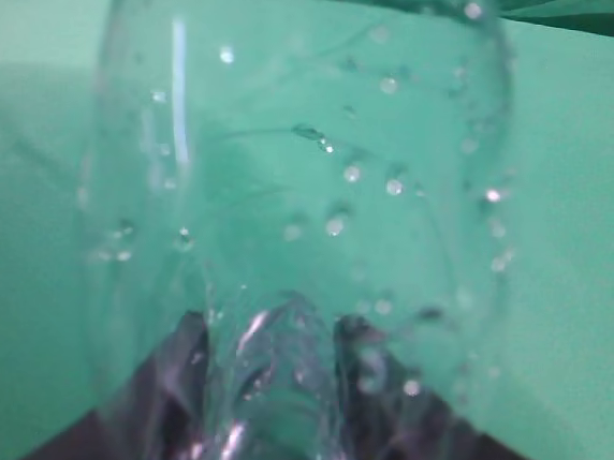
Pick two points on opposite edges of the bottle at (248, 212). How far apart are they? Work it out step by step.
Physical span ≈ 20.3 cm
Edge pixels: (82, 212), (502, 212)
Span in pixels = 502 - 82 = 420 px
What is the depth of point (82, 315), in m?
0.216
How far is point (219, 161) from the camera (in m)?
0.292
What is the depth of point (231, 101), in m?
0.346
